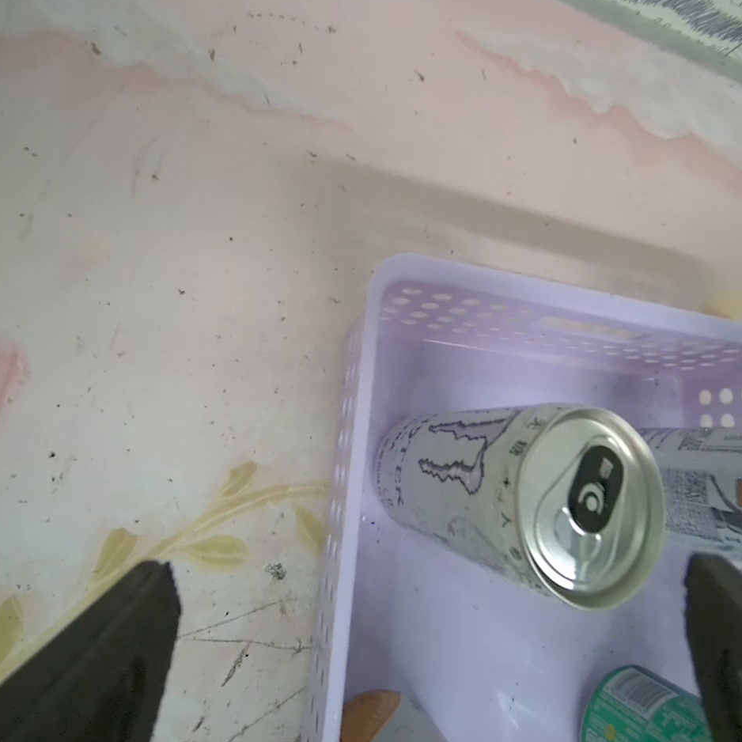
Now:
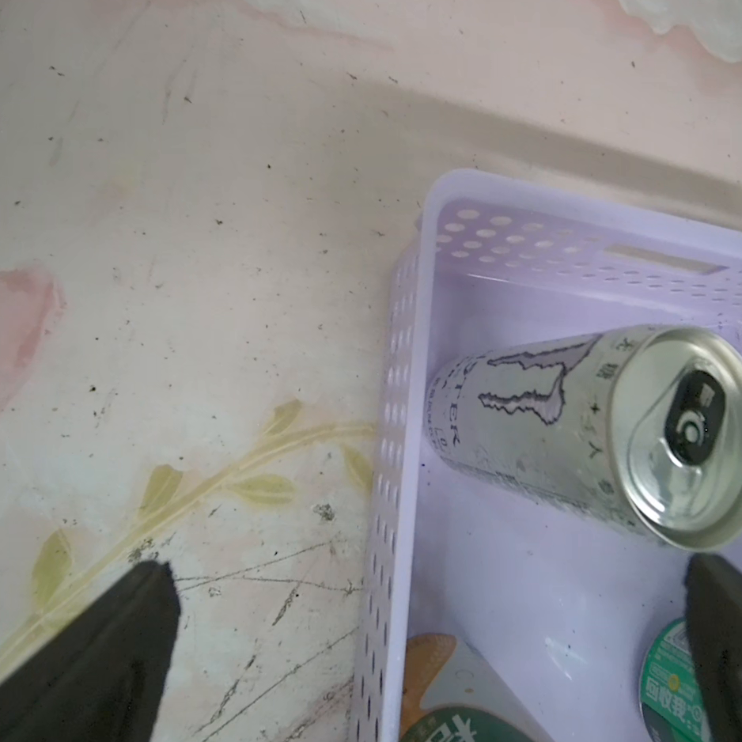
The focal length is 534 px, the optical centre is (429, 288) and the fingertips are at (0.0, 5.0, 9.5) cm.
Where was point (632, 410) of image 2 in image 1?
[539, 483]
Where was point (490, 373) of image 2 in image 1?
[429, 439]
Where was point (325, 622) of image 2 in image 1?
[274, 682]
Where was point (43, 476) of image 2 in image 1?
out of view
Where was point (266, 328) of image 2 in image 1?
[223, 393]
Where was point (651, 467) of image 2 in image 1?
[555, 534]
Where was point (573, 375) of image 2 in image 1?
[492, 449]
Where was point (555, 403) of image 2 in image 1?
[477, 475]
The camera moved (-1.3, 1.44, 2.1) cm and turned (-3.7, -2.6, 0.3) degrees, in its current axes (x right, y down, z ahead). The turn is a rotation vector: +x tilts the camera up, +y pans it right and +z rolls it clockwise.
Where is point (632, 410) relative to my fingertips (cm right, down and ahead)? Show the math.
Same point in image 1: (539, 483)
Lens distortion: small
Without the rotation = (539, 483) rotated by (3.7, 2.6, -0.3) degrees = (563, 446)
Disparity in x = 563 - 632 = -69 px
Pixels from centre = 563 - 429 = 134 px
Depth = (focal length · move right - pixels from centre · move ahead) / disparity = (534 · (-1.3) - 134 · 2.1) / (-69) = (-694.2 - 281.4) / (-69) = -975.6 / (-69) = 14.1 cm
Right of the camera ≈ 5.4 cm
Down from the camera ≈ 3.0 cm
Offset = (right, down, depth) - fingertips = (5.4, 3.0, 14.1) - (0.0, 5.0, 9.5) = (5.4, -2.0, 4.6) cm
Between the fingers? no
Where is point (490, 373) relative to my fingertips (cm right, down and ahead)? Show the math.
Same point in image 1: (429, 439)
Lens distortion: small
Without the rotation = (429, 439) rotated by (3.7, 2.6, -0.3) degrees = (454, 402)
Disparity in x = 454 - 490 = -36 px
Pixels from centre = 454 - 429 = 25 px
Depth = (focal length · move right - pixels from centre · move ahead) / disparity = (534 · (-1.3) - 25 · 2.1) / (-36) = (-694.2 - 52.5) / (-36) = -746.7 / (-36) = 20.7 cm
Right of the camera ≈ 2.4 cm
Down from the camera ≈ 3.1 cm
Offset = (right, down, depth) - fingertips = (2.4, 3.1, 20.7) - (0.0, 5.0, 9.5) = (2.4, -1.9, 11.2) cm
Between the fingers? no
